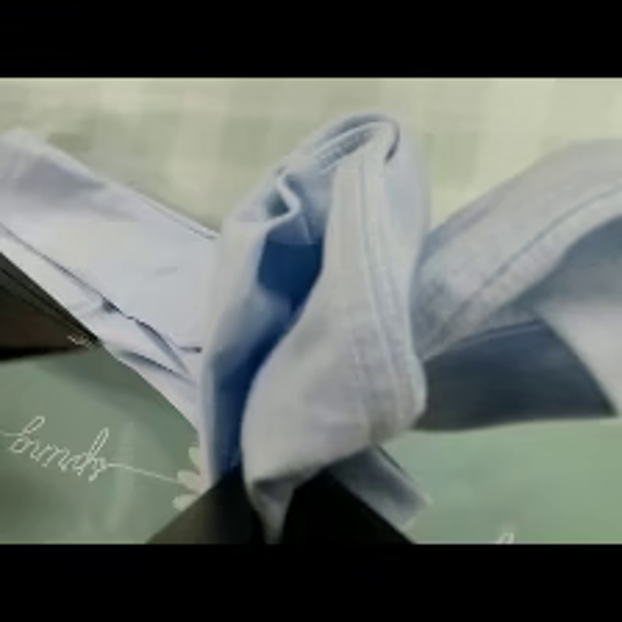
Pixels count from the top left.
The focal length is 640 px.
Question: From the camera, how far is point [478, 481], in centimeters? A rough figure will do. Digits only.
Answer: 42

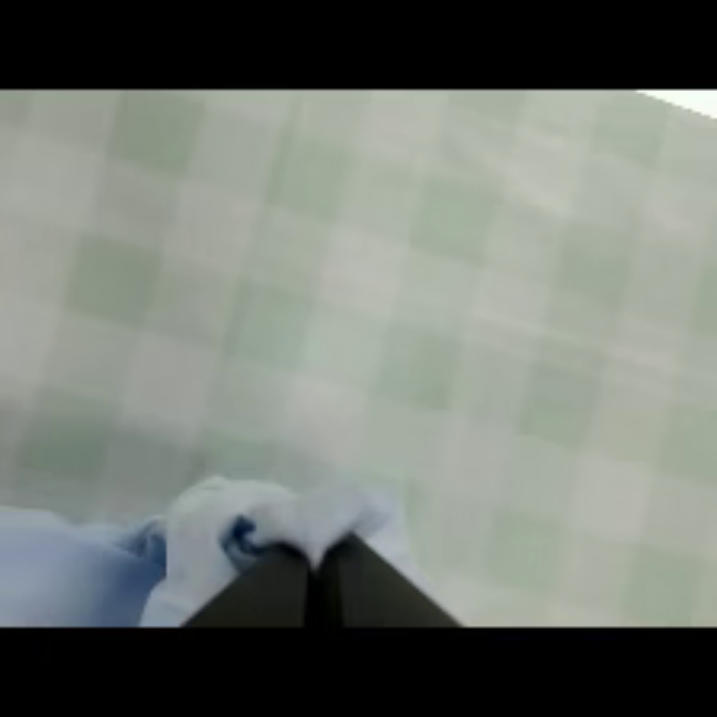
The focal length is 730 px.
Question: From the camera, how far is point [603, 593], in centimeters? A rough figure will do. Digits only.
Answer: 39

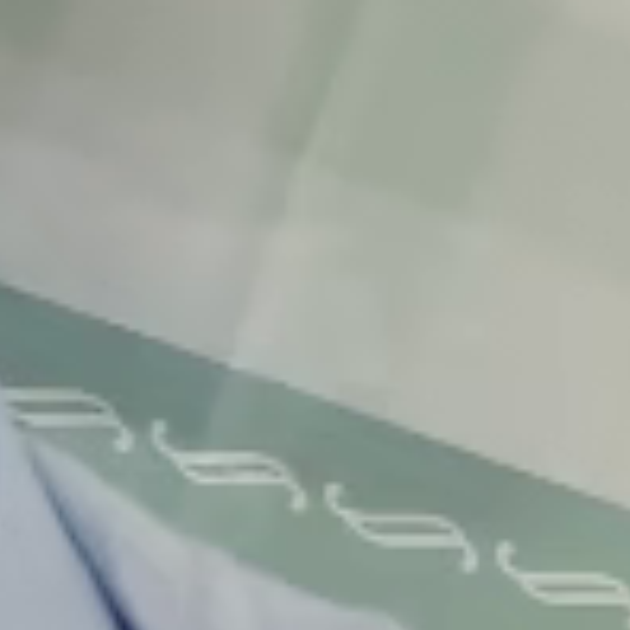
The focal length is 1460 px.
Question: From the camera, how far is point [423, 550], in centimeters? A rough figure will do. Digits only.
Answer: 29

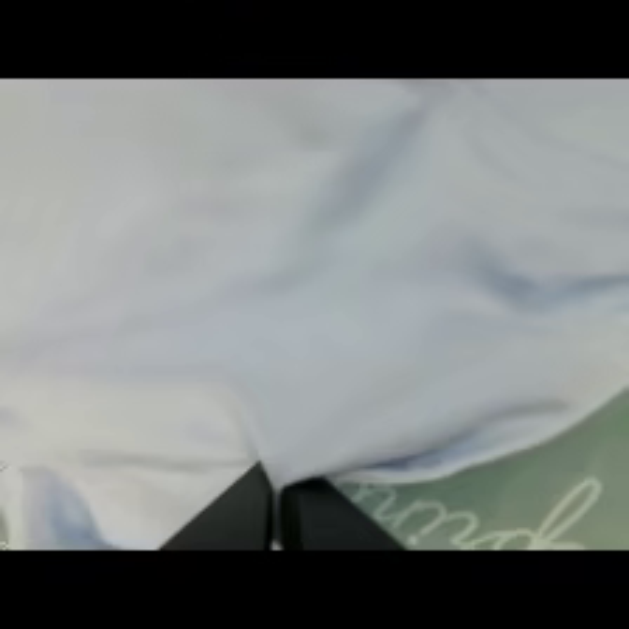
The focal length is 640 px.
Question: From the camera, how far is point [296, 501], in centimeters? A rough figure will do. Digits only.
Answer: 17

